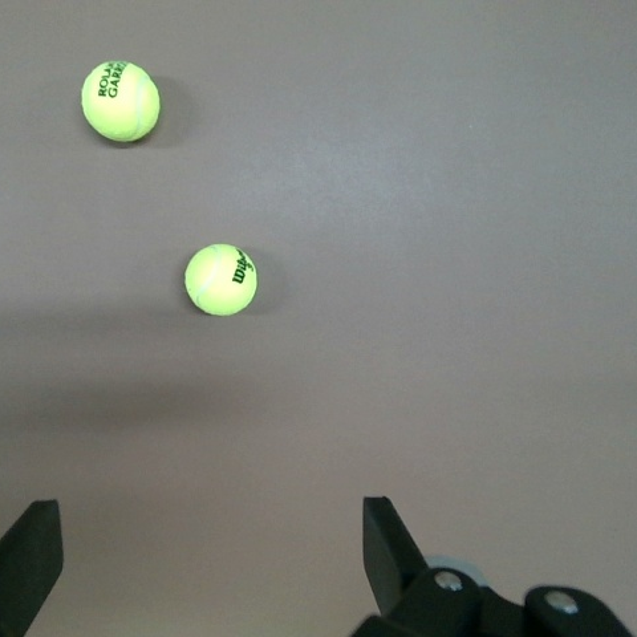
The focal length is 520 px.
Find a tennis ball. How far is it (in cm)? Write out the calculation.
Position in the image: (120, 98)
Edges: (81, 101), (159, 101)
Apparent size = 159 − 81 = 78 px
True size ≈ 6.8 cm
Depth = focal length × true size / apparent size = 520 × 6.8 / 78 = 45.3 cm
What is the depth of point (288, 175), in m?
0.508
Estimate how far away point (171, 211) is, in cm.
51.4
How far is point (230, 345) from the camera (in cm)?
53.6
